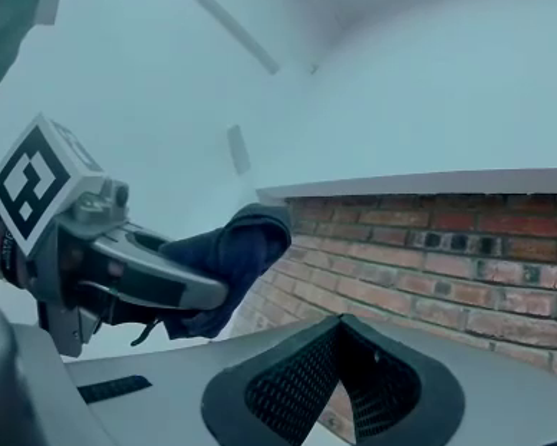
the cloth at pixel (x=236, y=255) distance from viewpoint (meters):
0.17
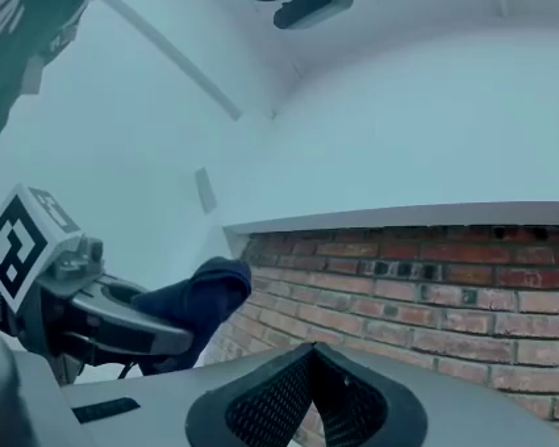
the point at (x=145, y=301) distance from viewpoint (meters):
0.15
